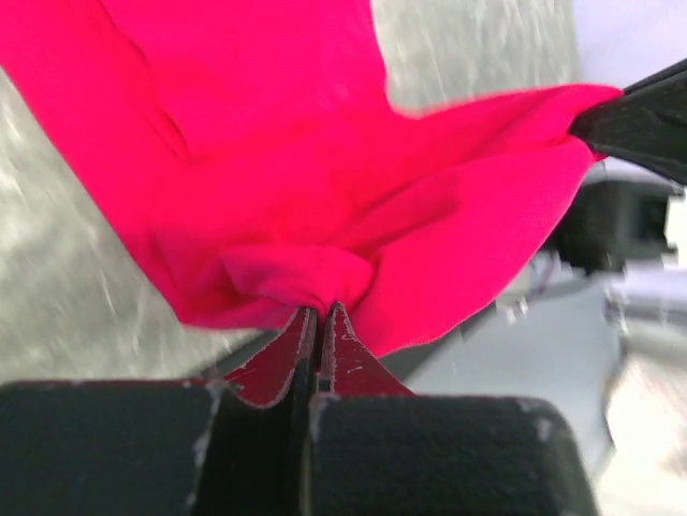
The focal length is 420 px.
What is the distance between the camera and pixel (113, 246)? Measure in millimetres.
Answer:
Around 227 mm.
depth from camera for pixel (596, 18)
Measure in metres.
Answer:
Around 0.547 m.
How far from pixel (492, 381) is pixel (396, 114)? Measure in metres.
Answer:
Around 0.315 m.
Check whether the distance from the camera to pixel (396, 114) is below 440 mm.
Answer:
Yes.
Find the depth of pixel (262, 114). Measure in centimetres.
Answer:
Around 26.2 cm.
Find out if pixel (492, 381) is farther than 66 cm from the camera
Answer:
No.
